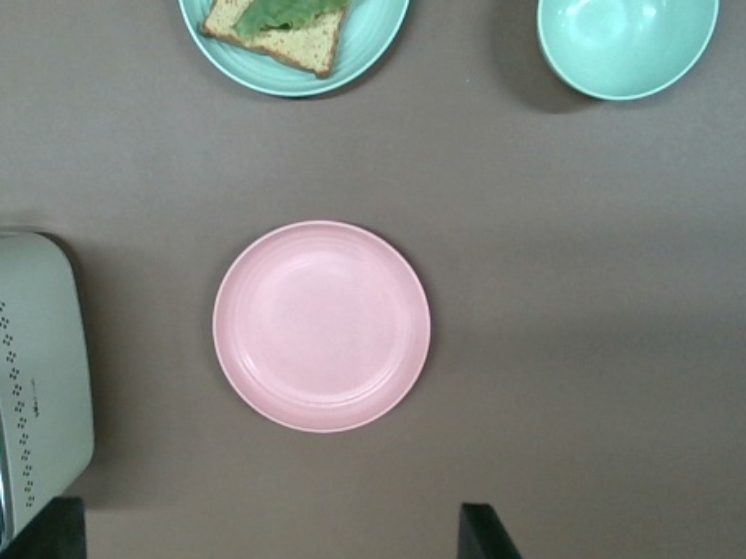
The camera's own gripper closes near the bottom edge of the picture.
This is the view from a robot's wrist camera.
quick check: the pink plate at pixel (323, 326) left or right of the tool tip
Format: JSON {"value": "right"}
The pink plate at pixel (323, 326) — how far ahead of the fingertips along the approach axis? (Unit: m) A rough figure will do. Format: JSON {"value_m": 0.44}
